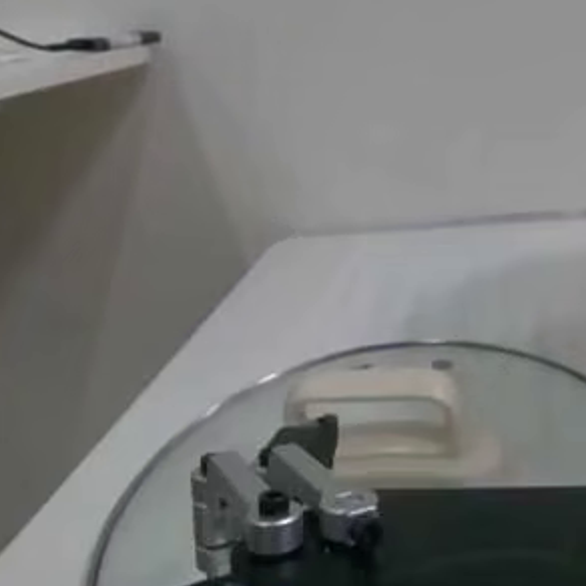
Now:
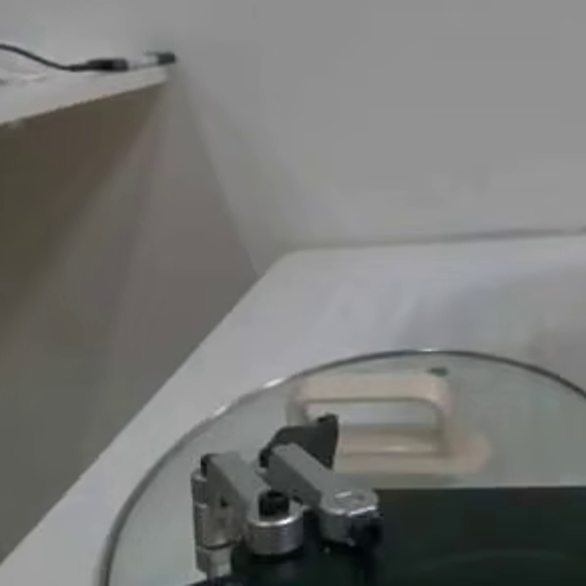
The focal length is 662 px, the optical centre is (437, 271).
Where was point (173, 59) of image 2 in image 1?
[158, 38]
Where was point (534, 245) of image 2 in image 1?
[537, 230]
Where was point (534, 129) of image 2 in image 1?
[536, 108]
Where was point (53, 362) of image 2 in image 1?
[40, 355]
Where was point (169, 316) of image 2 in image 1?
[159, 306]
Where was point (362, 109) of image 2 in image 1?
[356, 89]
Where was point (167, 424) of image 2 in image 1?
[157, 423]
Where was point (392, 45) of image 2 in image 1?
[387, 21]
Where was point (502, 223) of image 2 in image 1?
[503, 207]
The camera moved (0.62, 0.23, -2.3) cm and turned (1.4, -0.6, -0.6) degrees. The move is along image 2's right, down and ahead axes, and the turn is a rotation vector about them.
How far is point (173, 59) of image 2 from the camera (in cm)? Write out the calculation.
Same point in image 1: (158, 38)
Lens distortion: small
Without the rotation = (158, 38) rotated by (-1.4, 0.6, 0.6) degrees = (171, 54)
Shift in y = 54 - 59 = -5 px, too small to triangulate
Depth by eye ≈ 67.6 cm
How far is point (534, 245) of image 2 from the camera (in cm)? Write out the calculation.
Same point in image 1: (537, 230)
Lens distortion: small
Without the rotation = (537, 230) rotated by (-1.4, 0.6, 0.6) degrees = (544, 247)
Shift in x = 544 - 534 = 10 px
Pixels from centre = 544 - 437 = 107 px
Depth = (focal length × move right - pixels from centre × move ahead) / shift = (662 × 0.62 - 107 × (-2.3)) / 10 = (410.44 - (-246.1)) / 10 = 656.54 / 10 = 65.7 cm
